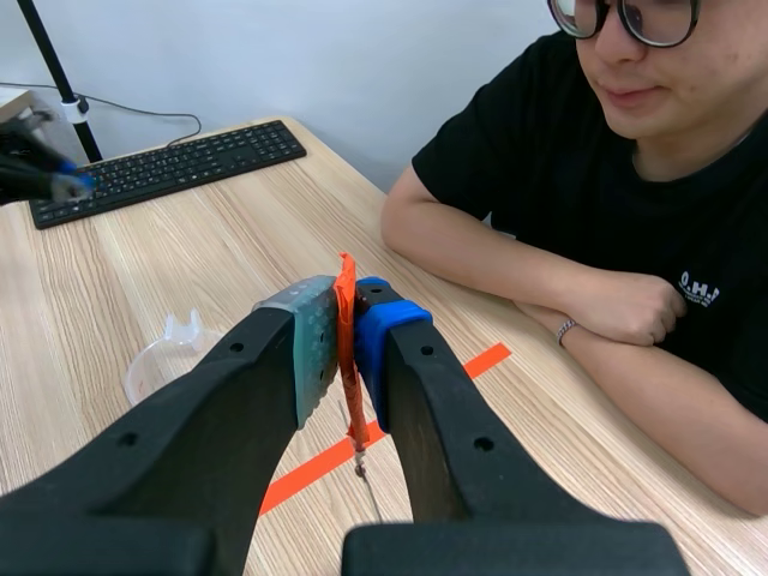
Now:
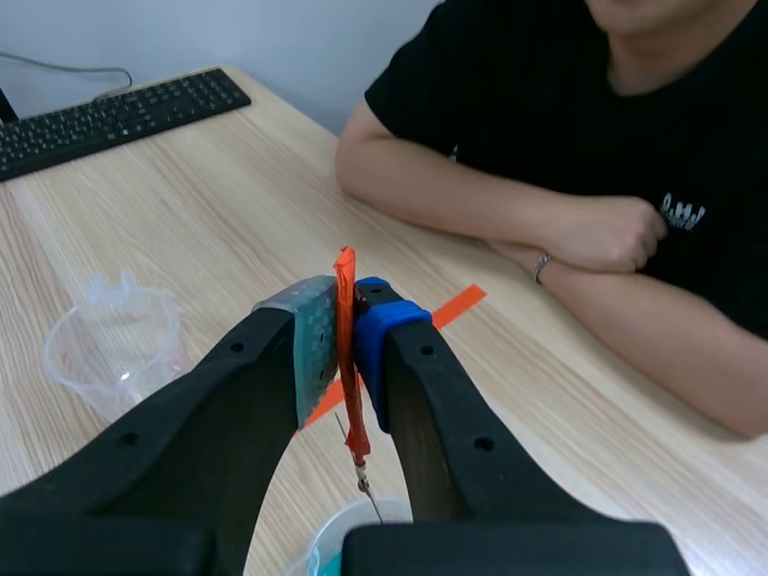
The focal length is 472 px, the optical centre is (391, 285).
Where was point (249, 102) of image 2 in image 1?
[304, 154]
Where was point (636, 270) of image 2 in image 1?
[654, 344]
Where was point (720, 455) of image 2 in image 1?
[726, 528]
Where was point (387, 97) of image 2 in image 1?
[431, 165]
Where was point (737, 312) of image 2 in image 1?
[746, 393]
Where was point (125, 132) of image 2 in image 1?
[194, 177]
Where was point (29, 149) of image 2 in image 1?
[112, 188]
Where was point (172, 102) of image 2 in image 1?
[236, 150]
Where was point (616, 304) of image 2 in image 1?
[632, 373]
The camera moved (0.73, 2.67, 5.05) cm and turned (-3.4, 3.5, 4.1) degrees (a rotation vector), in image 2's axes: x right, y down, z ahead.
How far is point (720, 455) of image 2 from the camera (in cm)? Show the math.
Match in image 1: (726, 528)
Lens distortion: small
Without the rotation = (726, 528) rotated by (3.4, -3.5, -4.1) degrees = (691, 463)
Shift in x = 691 - 720 = -29 px
Pixels from centre = 691 - 391 = 300 px
Depth = (focal length * move right - pixels from centre * move ahead) / shift = (472 * 0.73 - 300 * 5.05) / (-29) = (344.56 - 1515) / (-29) = -1170.44 / (-29) = 40.4 cm
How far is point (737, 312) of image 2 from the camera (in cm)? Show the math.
Match in image 1: (746, 393)
Lens distortion: small
Without the rotation = (746, 393) rotated by (3.4, -3.5, -4.1) degrees = (705, 337)
Shift in x = 705 - 737 = -32 px
Pixels from centre = 705 - 391 = 314 px
Depth = (focal length * move right - pixels from centre * move ahead) / shift = (472 * 0.73 - 314 * 5.05) / (-32) = (344.56 - 1585.7) / (-32) = -1241.14 / (-32) = 38.8 cm
